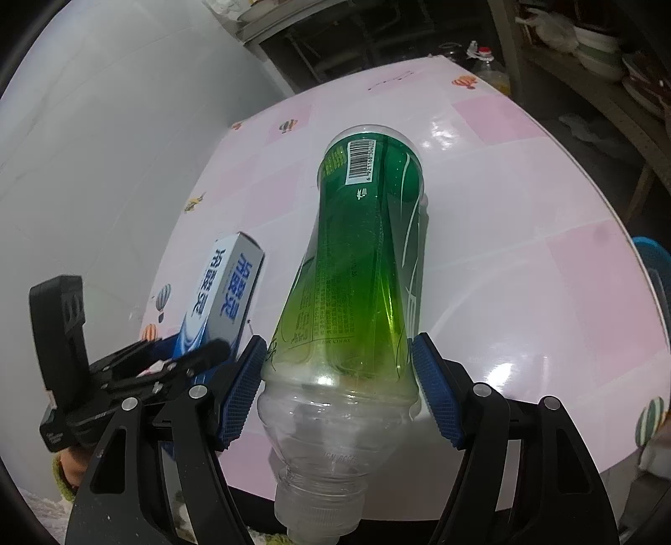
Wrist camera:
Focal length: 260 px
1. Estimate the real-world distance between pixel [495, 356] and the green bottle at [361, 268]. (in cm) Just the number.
9.0
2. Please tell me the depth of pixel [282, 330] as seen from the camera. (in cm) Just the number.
10.1
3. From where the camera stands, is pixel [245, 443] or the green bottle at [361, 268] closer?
green bottle at [361, 268]
